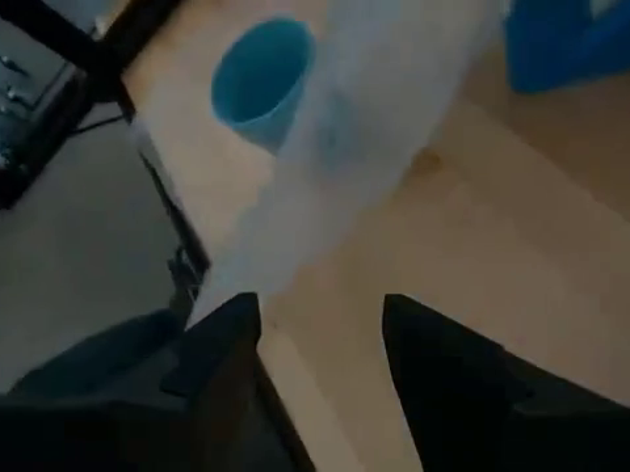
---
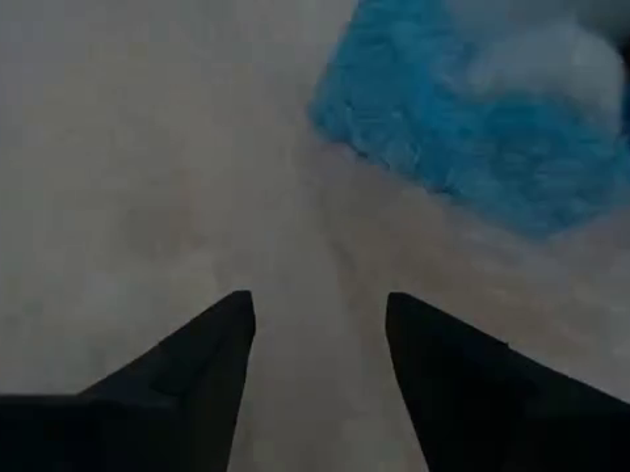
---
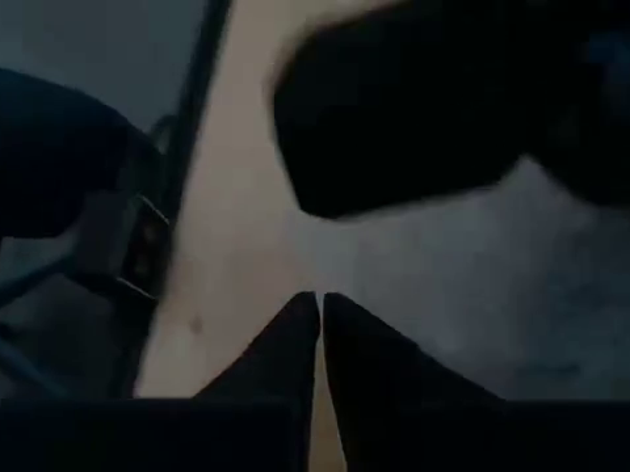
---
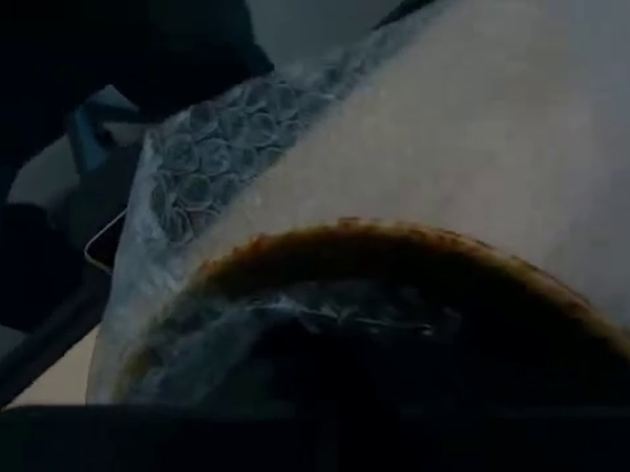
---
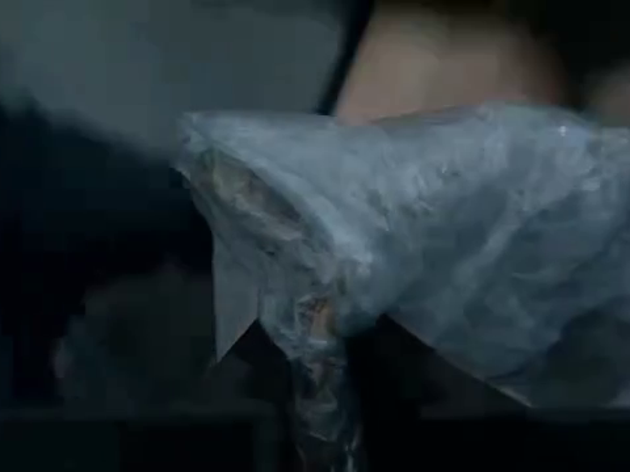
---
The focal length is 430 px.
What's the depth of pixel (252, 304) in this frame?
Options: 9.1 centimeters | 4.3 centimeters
9.1 centimeters
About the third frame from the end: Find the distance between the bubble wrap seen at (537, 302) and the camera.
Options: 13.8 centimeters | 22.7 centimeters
22.7 centimeters
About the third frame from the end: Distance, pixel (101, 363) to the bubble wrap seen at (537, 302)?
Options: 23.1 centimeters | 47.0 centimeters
23.1 centimeters
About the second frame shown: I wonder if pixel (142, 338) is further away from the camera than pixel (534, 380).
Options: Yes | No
Yes
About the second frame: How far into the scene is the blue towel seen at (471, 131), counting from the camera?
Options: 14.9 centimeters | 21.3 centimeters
14.9 centimeters
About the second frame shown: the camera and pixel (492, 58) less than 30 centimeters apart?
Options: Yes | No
Yes
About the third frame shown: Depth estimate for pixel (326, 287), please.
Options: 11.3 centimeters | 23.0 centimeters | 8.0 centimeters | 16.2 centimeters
23.0 centimeters
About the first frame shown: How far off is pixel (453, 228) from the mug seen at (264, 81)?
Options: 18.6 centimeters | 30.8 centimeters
18.6 centimeters
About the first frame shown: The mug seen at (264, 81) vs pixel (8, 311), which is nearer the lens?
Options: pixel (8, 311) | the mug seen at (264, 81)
the mug seen at (264, 81)
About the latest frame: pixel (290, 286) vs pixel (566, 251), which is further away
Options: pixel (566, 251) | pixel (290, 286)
pixel (566, 251)
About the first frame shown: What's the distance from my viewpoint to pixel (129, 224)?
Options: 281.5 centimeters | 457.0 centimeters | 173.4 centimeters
173.4 centimeters
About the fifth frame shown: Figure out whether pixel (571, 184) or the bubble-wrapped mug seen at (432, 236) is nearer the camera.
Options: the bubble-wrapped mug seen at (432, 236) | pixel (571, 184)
the bubble-wrapped mug seen at (432, 236)
